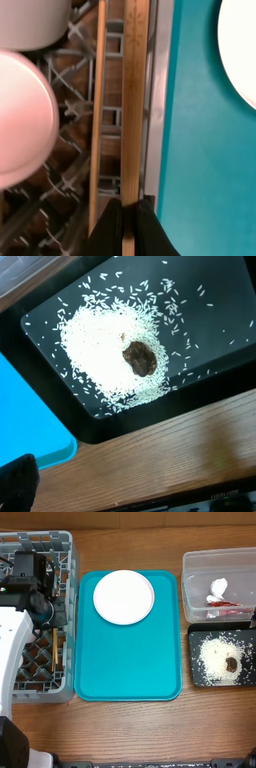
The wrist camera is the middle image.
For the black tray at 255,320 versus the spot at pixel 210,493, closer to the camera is the black tray at 255,320.
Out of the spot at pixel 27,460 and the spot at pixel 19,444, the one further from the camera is the spot at pixel 19,444.
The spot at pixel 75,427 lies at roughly 0.311 m from the camera.
